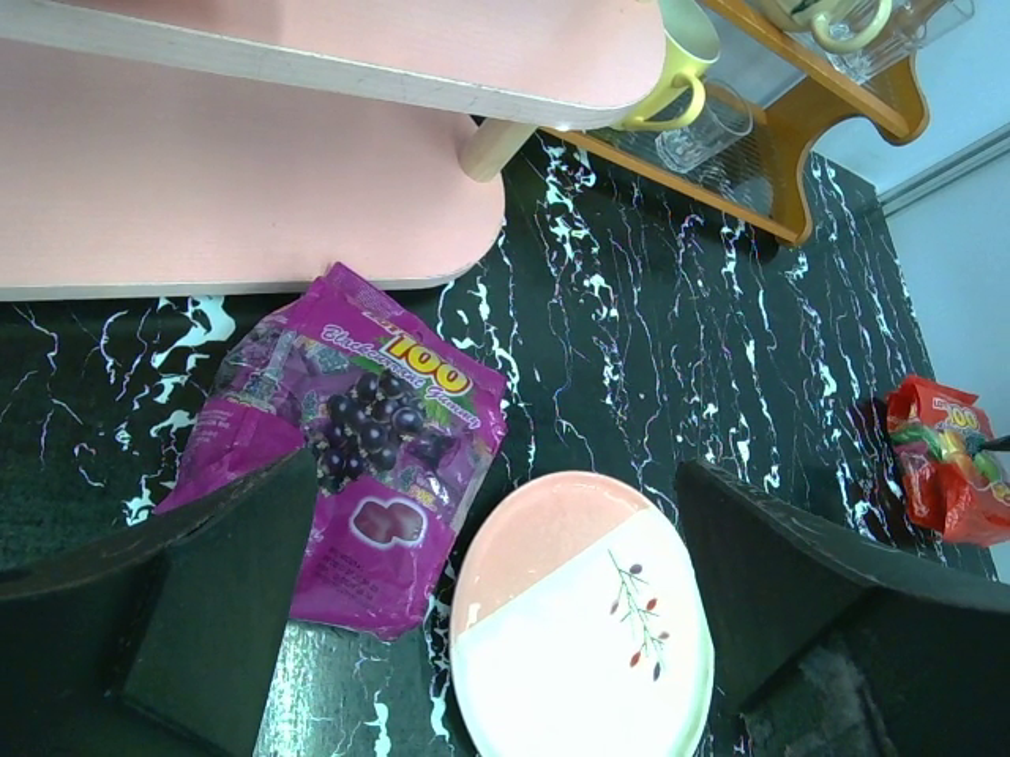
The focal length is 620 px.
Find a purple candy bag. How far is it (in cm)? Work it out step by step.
Position in the image: (341, 371)
Endpoints: (213, 394), (468, 509)
Apparent span = sqrt((468 - 213)**2 + (509 - 394)**2) = 280 px
True span ~ 13.5 cm
Depth = focal length * true span / apparent span = 620 * 13.5 / 280 = 29.9 cm
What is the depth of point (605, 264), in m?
0.532
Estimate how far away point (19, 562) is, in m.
0.265
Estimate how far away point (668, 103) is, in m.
0.533
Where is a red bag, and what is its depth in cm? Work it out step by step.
Position in the image: (955, 488)
Endpoints: (930, 381), (969, 542)
Apparent span = sqrt((969 - 930)**2 + (542 - 381)**2) = 166 px
True span ~ 17.9 cm
Depth = focal length * true span / apparent span = 620 * 17.9 / 166 = 66.9 cm
